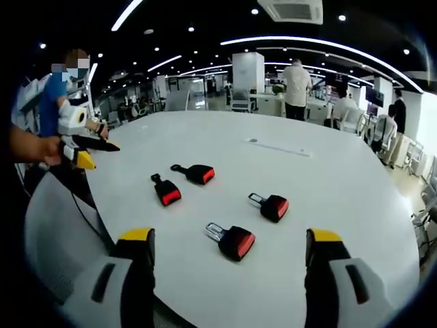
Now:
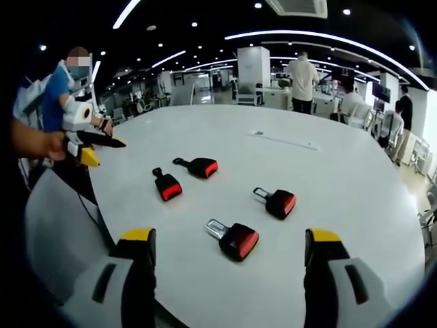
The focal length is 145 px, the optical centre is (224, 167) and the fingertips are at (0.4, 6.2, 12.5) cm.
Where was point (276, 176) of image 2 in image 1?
[270, 181]
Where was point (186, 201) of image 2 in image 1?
[184, 206]
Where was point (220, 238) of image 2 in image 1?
[219, 240]
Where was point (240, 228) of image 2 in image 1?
[237, 230]
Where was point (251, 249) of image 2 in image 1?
[248, 249]
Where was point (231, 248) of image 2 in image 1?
[230, 249]
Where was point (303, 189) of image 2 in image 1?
[296, 194]
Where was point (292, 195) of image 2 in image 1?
[285, 200]
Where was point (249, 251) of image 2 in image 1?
[246, 252]
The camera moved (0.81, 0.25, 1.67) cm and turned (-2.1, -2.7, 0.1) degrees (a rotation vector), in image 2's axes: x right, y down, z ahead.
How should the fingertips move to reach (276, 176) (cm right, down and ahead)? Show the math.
In image 1: (270, 181)
Lens distortion: small
With the camera's turn undone = (270, 181) rotated by (2.1, 2.7, -0.1) degrees = (278, 176)
Parallax in x = 278 - 276 = 2 px, too small to triangulate
Depth ≈ 34.3 cm
Right of the camera ≈ 12.9 cm
Down from the camera ≈ 2.2 cm
From the fingertips = (right, down, depth) - fingertips = (12.9, 2.2, 34.3) - (0.4, 6.2, 12.5) = (12.5, -4.0, 21.8) cm
Between the fingers? no
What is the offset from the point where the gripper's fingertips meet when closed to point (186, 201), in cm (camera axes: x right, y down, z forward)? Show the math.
In image 1: (184, 206)
Lens distortion: small
With the camera's turn undone = (184, 206) rotated by (2.1, 2.7, -0.1) degrees = (192, 200)
Parallax in x = 192 - 186 = 6 px, too small to triangulate
Depth ≈ 29.8 cm
Right of the camera ≈ -8.2 cm
Down from the camera ≈ 7.2 cm
From the fingertips = (right, down, depth) - fingertips = (-8.2, 7.2, 29.8) - (0.4, 6.2, 12.5) = (-8.6, 1.0, 17.3) cm
Between the fingers? no
